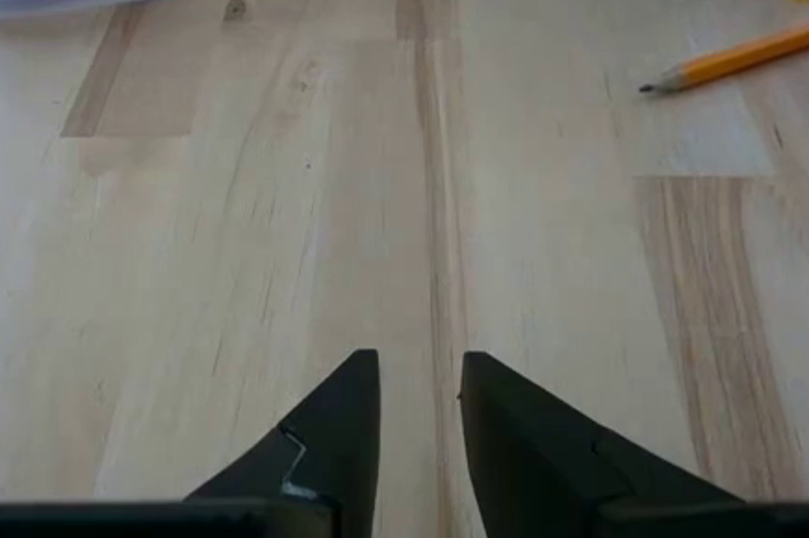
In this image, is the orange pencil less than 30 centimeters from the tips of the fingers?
yes
